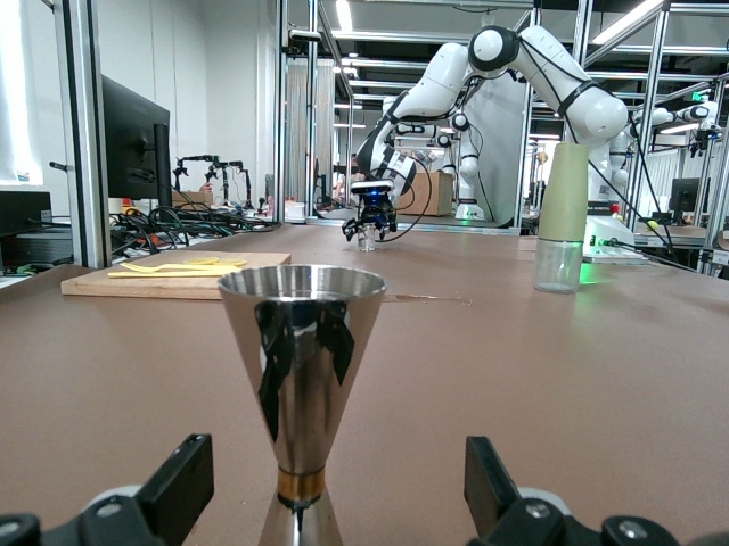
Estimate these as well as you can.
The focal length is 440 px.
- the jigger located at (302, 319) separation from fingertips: 76 mm.
